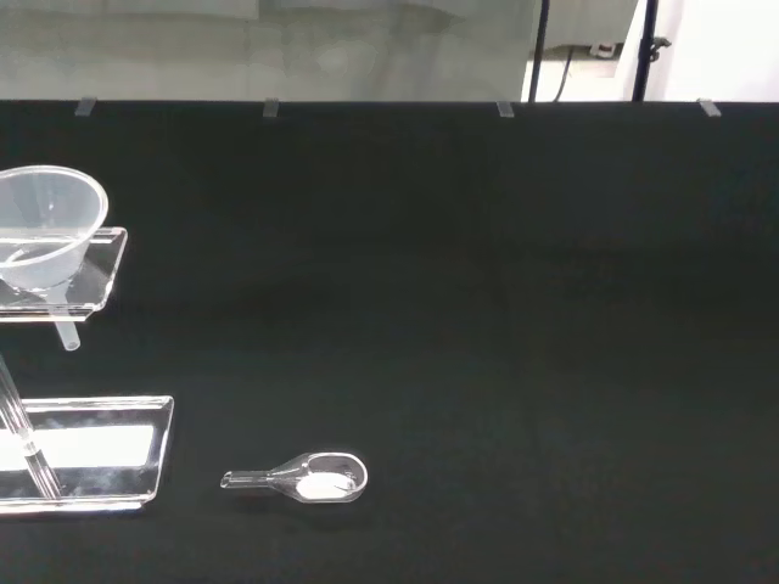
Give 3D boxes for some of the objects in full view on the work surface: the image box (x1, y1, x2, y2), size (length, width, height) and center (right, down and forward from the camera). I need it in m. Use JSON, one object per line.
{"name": "clear glass scoop", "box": [220, 453, 368, 504], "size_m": [0.105, 0.030, 0.018], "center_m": [-0.069, 0.140, 0.548]}

